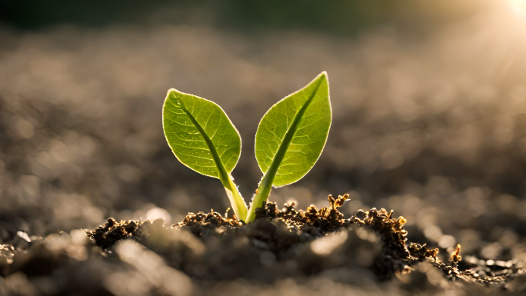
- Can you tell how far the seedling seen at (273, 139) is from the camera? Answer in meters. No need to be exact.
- 0.15 m.
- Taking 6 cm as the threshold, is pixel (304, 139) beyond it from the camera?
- Yes.
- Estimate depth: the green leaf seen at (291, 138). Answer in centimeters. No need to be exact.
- 15 cm.
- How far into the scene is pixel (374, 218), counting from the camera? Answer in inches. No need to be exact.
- 5 in.
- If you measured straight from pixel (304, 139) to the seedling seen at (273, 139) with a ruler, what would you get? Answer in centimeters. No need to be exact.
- 1 cm.
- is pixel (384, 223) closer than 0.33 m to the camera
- Yes.
